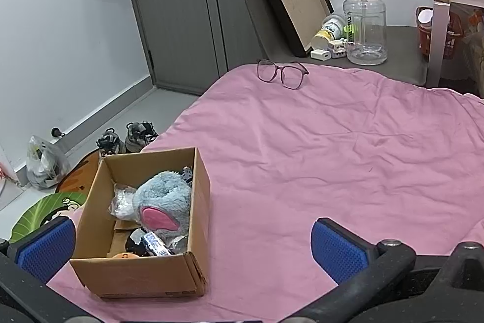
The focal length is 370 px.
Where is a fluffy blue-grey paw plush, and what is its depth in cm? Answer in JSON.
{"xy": [162, 200], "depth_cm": 47.0}
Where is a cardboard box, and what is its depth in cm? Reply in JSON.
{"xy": [174, 276], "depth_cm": 40.8}
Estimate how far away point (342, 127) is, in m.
0.653
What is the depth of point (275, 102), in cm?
76.5
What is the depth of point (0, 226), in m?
1.290
